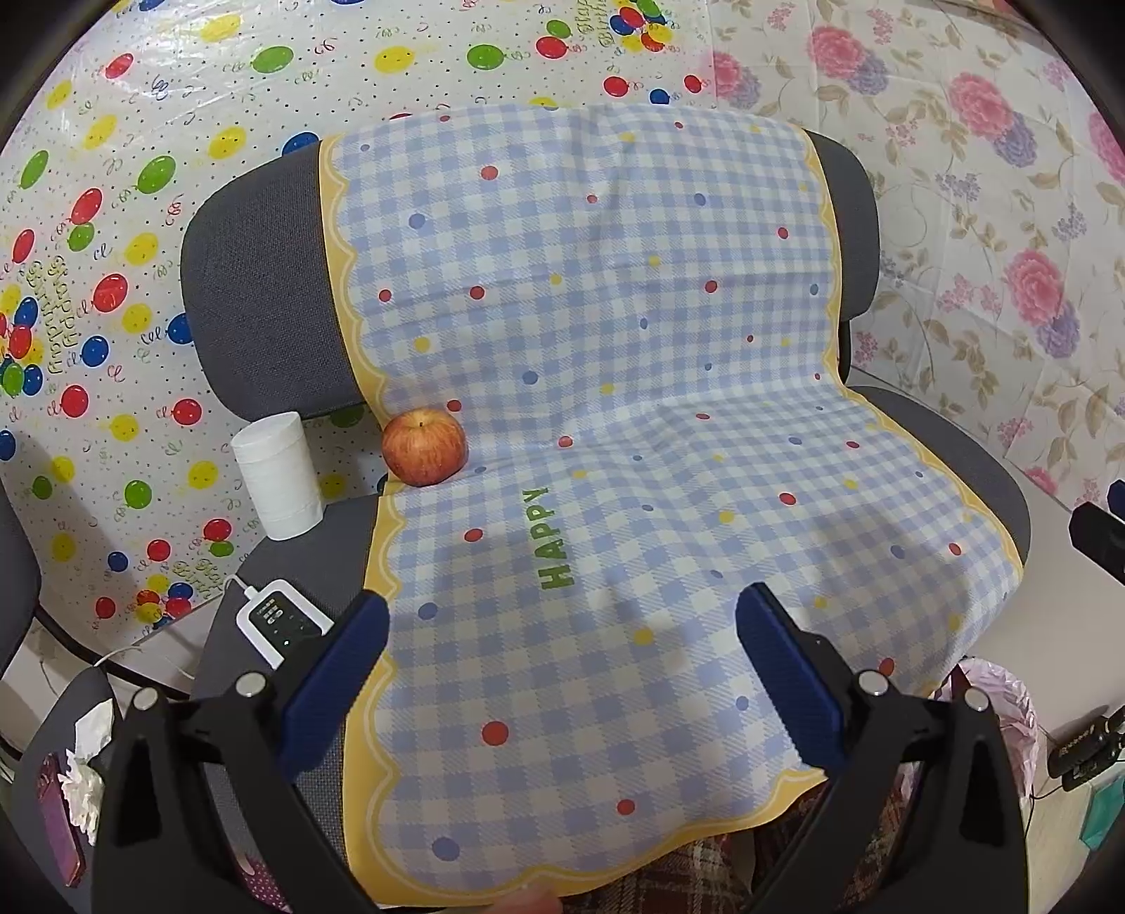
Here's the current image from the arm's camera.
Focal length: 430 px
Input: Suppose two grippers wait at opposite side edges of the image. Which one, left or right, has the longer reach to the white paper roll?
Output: right
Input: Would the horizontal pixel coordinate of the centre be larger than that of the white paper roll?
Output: yes
